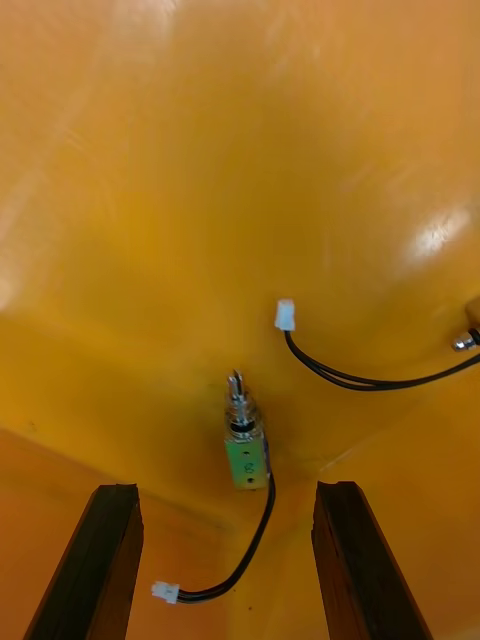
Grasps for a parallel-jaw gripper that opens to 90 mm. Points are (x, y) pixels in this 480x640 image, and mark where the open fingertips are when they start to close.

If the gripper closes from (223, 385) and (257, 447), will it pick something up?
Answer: No

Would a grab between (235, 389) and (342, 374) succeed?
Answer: No

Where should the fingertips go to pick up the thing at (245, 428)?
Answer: [[195, 431], [293, 417]]

